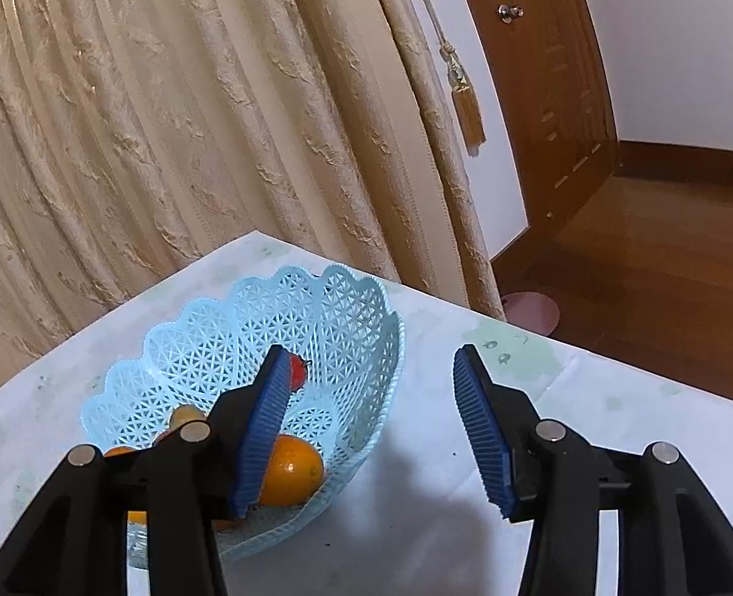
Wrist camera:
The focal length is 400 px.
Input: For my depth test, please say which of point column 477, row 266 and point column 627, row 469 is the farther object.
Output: point column 477, row 266
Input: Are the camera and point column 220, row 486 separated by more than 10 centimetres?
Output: No.
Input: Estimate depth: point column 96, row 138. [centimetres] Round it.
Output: 58
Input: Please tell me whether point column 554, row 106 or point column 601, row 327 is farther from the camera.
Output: point column 554, row 106
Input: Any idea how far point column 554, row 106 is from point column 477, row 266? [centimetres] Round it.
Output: 90
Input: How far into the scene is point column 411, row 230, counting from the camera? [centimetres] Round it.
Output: 92
